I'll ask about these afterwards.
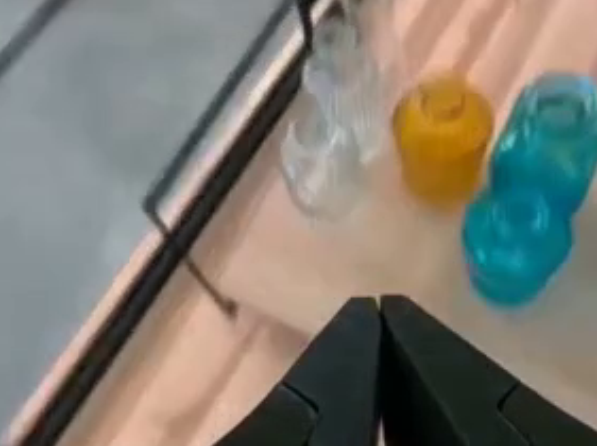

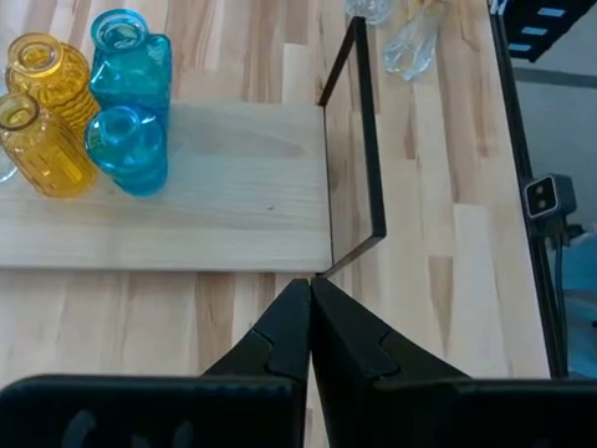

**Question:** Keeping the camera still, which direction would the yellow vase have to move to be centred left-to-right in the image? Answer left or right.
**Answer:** right

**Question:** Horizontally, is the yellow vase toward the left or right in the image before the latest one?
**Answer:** right

